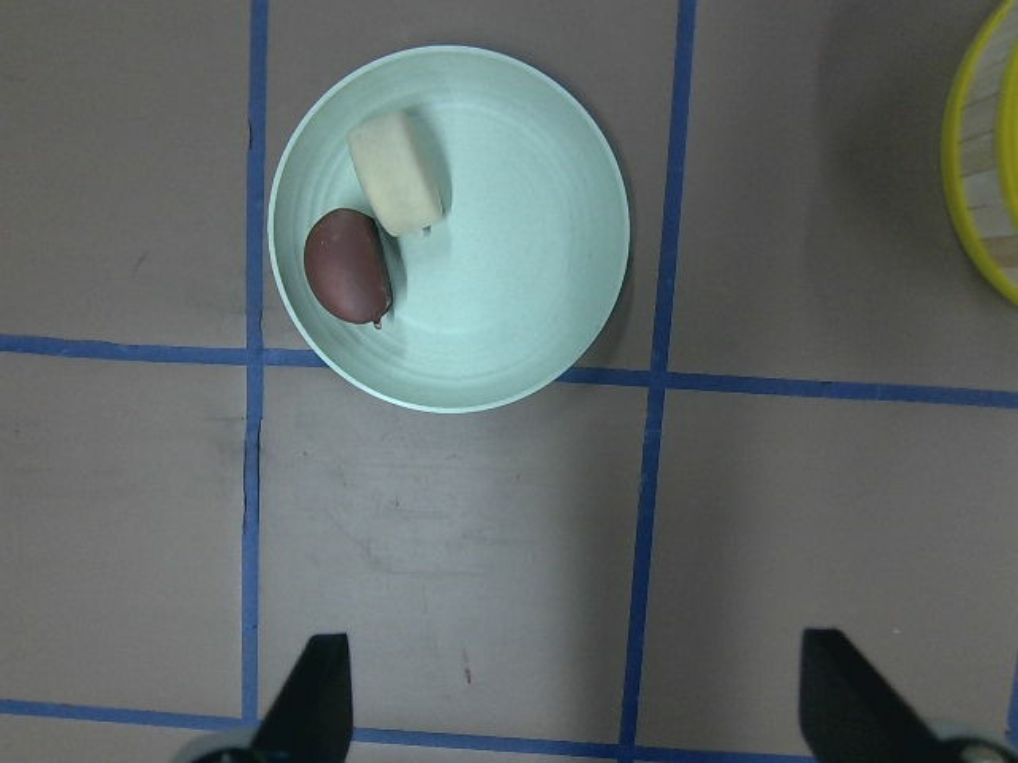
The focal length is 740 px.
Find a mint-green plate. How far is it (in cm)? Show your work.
Position in the image: (503, 294)
Edge pixels: (449, 46), (449, 410)
Span in pixels = 410 - 46 = 364 px
Real span ~ 19.9 cm
Distance = focal length * real span / span in pixels = 740 * 19.9 / 364 = 40.5 cm
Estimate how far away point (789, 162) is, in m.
0.421
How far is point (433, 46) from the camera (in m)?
0.393
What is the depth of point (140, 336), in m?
0.443
